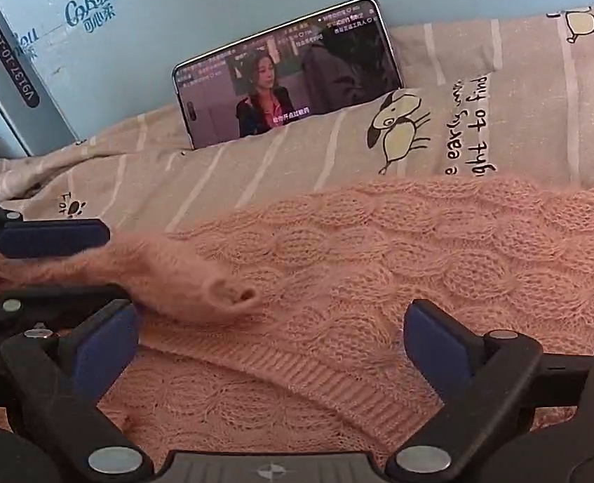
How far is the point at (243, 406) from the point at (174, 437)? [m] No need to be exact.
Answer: 0.03 metres.
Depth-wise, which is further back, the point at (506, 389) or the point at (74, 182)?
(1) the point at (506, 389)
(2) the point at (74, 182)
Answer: (2)
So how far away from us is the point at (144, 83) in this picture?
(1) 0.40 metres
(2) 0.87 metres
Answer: (1)
